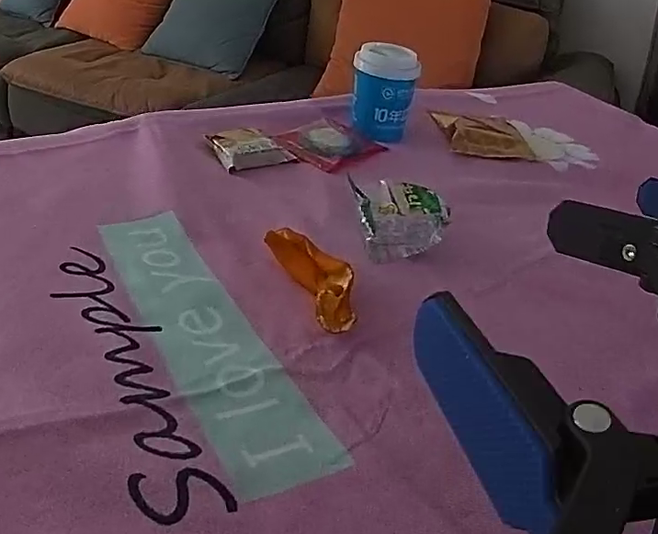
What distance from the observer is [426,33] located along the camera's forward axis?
135.1 centimetres

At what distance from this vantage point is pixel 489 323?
1.018 feet

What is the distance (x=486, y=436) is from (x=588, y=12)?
72.32 inches

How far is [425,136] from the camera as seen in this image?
1.686 feet

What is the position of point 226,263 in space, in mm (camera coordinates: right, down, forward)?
(-57, -2, 316)

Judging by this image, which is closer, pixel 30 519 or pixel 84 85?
pixel 30 519

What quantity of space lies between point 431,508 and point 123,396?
13.5 centimetres

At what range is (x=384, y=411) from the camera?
0.821ft

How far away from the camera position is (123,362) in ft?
0.788

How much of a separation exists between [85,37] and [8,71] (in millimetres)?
376

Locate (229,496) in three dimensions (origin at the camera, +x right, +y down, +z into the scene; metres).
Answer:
(-0.033, 0.089, 0.202)

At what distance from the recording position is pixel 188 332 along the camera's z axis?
0.268m

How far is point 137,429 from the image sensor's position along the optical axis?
21.5cm

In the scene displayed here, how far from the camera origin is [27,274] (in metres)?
0.272

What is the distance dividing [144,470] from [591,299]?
279 millimetres

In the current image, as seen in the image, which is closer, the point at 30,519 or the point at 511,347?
the point at 30,519

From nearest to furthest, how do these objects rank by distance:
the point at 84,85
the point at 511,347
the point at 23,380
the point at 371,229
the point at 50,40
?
the point at 23,380 → the point at 511,347 → the point at 371,229 → the point at 84,85 → the point at 50,40
